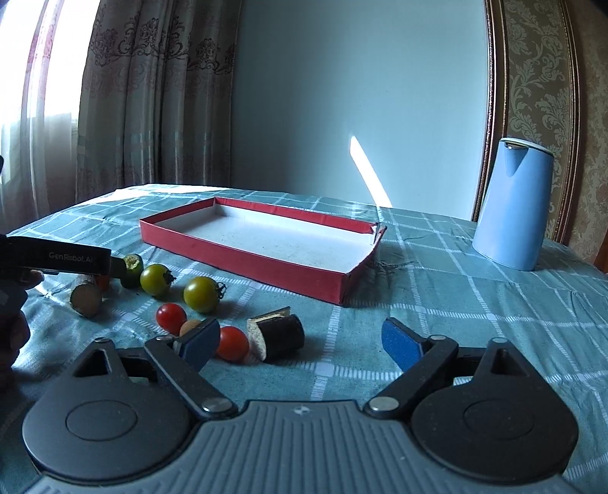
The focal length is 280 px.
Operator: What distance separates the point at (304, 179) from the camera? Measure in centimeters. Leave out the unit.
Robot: 131.3
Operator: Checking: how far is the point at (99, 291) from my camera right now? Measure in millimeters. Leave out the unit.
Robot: 222
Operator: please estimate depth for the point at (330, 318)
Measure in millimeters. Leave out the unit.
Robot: 262
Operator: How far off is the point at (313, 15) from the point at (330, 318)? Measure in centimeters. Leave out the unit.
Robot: 141.5
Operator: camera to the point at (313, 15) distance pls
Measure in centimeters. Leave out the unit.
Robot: 101.1
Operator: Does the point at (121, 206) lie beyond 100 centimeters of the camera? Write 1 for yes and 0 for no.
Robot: 0
